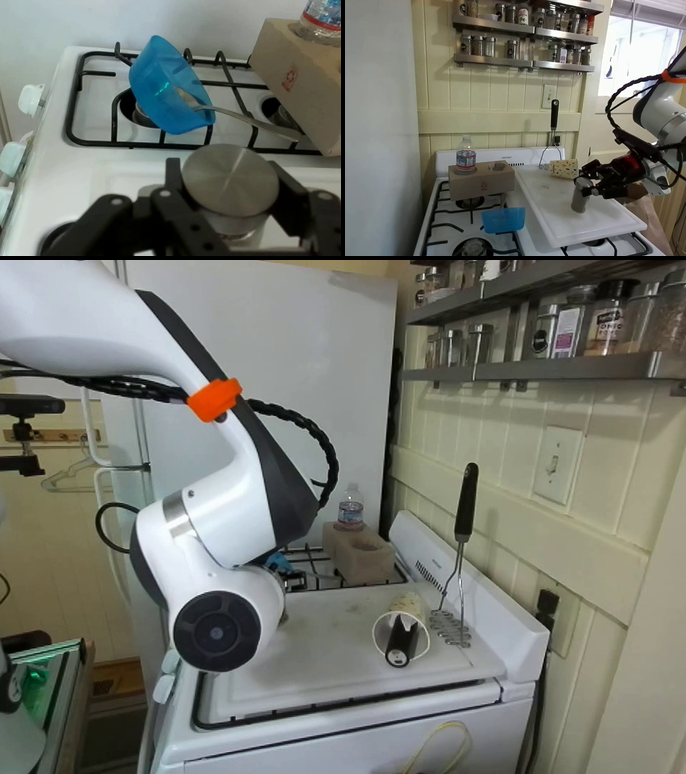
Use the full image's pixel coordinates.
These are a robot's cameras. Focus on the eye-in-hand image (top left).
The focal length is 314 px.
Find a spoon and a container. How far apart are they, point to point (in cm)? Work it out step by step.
Spoon: pixel (254, 121), depth ~ 38.6 cm
Container: pixel (230, 179), depth ~ 14.2 cm
Difference across the image ~ 9.4 cm
Depth difference = 38.6 - 14.2 = 24.4 cm
Distance = sqrt(difference across the image**2 + depth difference**2) = sqrt(9.4**2 + 24.4**2) = 26.1 cm
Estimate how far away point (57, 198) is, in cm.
30.2
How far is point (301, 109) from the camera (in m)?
0.39
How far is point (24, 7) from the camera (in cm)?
54.3
